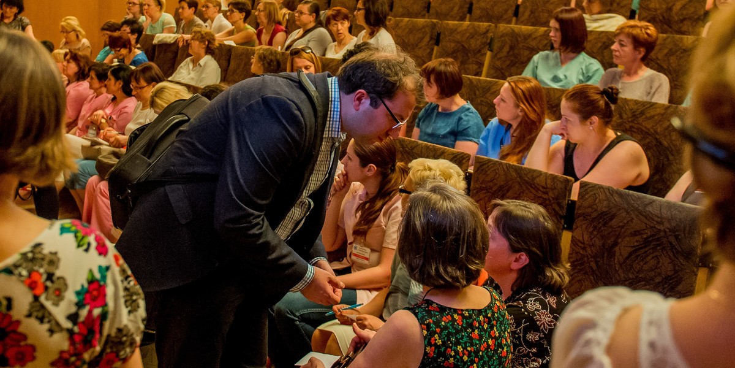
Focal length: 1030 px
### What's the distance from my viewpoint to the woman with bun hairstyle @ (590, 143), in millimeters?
4485 mm

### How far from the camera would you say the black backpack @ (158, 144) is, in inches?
128.2 in

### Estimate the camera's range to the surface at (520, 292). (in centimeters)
330.4 cm

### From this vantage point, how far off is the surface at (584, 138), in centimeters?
449.2 cm

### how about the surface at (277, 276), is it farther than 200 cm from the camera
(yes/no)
yes

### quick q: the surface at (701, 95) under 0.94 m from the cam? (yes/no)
no

